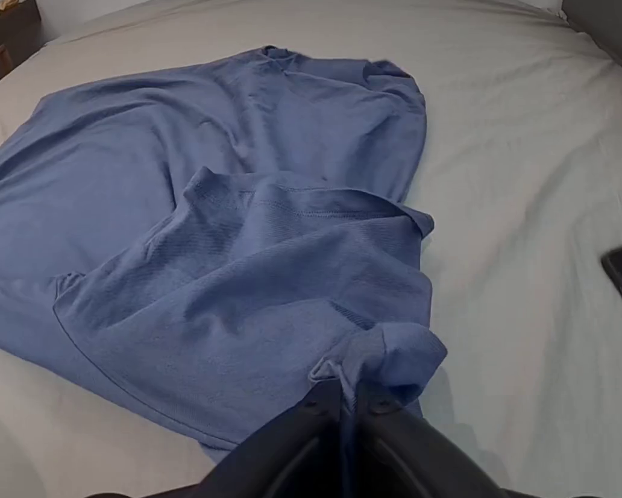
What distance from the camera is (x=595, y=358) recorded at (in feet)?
0.556

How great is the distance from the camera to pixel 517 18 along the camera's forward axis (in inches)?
25.85

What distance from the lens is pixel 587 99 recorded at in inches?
14.87

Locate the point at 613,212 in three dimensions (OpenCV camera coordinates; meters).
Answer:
(0.290, -0.034, 0.242)

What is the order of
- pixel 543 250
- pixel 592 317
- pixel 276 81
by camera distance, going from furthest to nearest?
pixel 276 81
pixel 543 250
pixel 592 317

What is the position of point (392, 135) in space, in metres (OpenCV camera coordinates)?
(0.076, -0.108, 0.309)

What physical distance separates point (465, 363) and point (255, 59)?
43.7 centimetres

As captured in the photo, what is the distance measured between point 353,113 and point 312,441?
0.313 metres

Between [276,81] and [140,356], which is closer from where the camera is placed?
[140,356]

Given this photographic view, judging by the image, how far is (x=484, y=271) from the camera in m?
0.221

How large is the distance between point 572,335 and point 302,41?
564mm

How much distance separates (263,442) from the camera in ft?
0.246

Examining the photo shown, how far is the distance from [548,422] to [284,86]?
15.95 inches

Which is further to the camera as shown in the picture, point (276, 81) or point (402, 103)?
point (276, 81)

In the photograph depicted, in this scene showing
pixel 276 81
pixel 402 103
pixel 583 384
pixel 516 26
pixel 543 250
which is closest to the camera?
pixel 583 384

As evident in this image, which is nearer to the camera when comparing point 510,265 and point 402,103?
point 510,265

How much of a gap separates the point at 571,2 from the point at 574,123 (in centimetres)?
88.0

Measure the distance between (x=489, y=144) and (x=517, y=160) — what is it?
0.034 metres

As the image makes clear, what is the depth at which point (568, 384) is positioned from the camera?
0.164 metres

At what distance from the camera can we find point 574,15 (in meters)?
0.689

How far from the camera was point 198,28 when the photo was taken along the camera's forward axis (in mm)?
649

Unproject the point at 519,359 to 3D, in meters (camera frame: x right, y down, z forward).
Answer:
(0.128, 0.070, 0.180)

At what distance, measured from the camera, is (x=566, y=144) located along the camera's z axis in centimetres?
30.7
